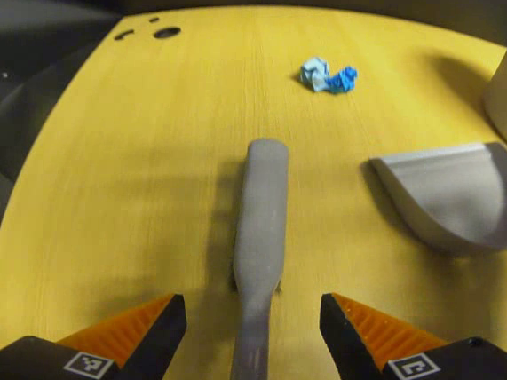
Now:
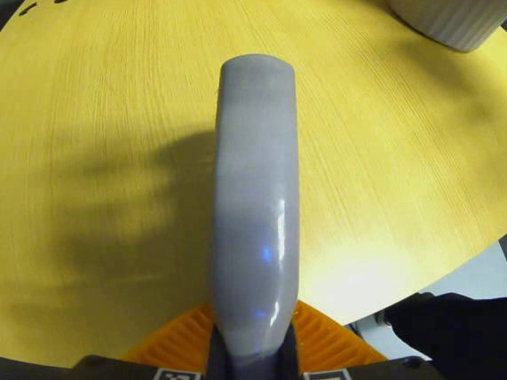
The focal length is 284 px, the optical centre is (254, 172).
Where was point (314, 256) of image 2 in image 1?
hidden
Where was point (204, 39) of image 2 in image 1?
[310, 123]
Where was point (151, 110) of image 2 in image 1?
hidden
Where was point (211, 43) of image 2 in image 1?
[317, 130]
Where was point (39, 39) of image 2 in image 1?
[134, 74]
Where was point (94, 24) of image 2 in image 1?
[196, 74]
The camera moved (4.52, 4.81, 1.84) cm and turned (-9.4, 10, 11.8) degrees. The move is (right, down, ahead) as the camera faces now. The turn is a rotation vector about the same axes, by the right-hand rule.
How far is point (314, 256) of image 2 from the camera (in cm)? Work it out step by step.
Same point in image 1: hidden, so can't triangulate
Depth by eye ~ 18.7 cm
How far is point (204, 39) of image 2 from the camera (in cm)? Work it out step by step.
Same point in image 1: (310, 123)
Lens distortion: too large to triangulate
Depth by eye ~ 27.7 cm
